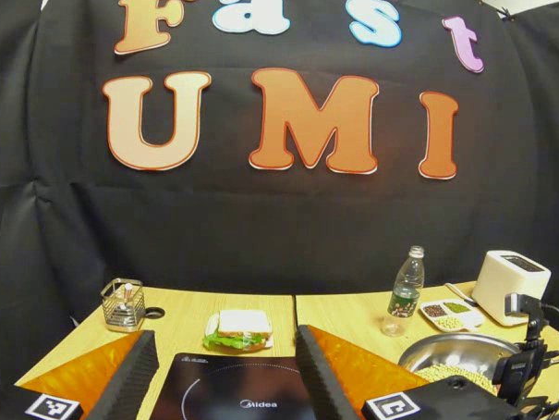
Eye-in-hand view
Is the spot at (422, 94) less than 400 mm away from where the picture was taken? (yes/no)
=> no
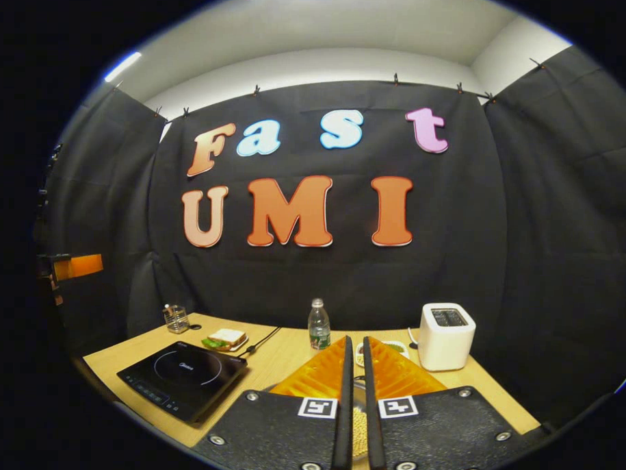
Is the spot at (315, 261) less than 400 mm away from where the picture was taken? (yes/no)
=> no
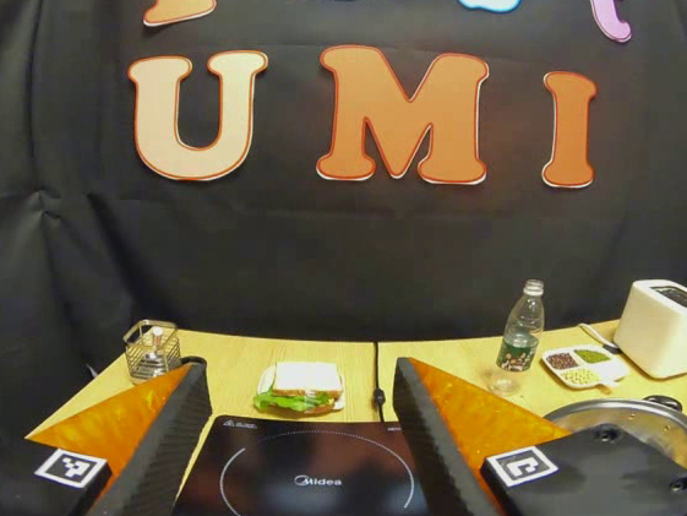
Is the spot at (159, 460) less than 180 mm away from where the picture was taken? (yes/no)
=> yes
